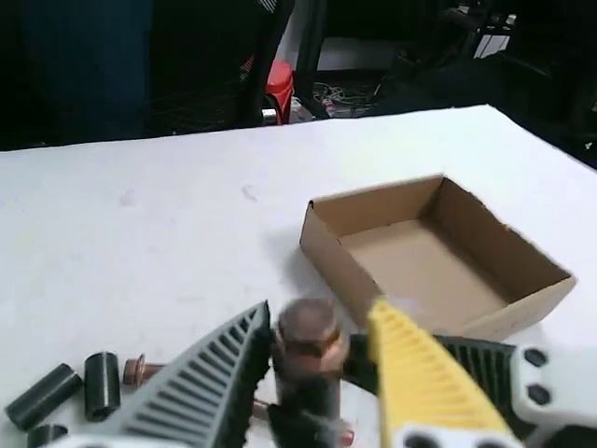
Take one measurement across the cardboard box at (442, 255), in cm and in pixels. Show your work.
True size ≈ 24.2 cm
Edges: (300, 242), (560, 266)
Size in pixels = √((560 - 300)² + (266 - 242)²) = 261 px
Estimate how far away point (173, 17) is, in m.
0.674
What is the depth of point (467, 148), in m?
0.670
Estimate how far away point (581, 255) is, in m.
0.516
